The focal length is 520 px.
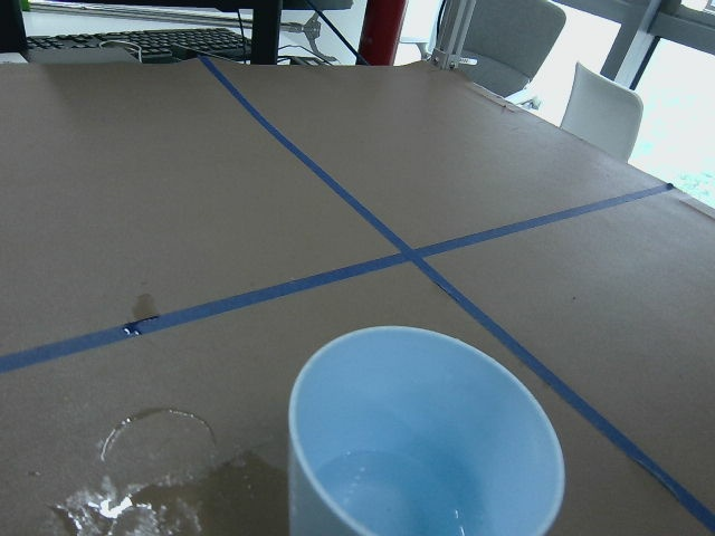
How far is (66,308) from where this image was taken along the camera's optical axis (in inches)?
10.40

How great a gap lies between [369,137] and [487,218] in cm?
16.1

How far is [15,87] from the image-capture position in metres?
0.460

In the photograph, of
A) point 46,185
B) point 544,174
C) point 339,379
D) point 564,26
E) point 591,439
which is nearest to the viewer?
point 339,379

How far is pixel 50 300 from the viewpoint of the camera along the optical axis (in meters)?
0.266

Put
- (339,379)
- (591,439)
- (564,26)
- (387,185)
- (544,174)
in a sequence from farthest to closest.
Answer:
(564,26)
(544,174)
(387,185)
(591,439)
(339,379)

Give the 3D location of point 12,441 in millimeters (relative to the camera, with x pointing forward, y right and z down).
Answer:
(204, -137, 70)

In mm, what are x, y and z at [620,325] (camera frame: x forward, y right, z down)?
(349, 178, 40)

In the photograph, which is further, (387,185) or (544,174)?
(544,174)

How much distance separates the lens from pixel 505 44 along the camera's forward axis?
190.8 cm

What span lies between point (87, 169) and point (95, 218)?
0.217 ft

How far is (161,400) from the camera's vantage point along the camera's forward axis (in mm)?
232

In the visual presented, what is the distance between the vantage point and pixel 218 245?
33.3 centimetres

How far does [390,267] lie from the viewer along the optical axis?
1.153ft

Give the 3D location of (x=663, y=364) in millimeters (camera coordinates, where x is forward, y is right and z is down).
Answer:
(324, 192, 62)

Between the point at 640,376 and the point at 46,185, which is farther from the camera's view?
the point at 46,185

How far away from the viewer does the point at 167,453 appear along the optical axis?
212 mm

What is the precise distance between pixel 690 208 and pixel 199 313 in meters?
0.520

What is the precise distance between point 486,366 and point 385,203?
266 mm

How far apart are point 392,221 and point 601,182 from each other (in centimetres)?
28.6

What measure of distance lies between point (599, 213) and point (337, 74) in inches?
14.97

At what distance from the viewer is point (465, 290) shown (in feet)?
1.134

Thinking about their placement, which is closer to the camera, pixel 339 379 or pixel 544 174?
pixel 339 379
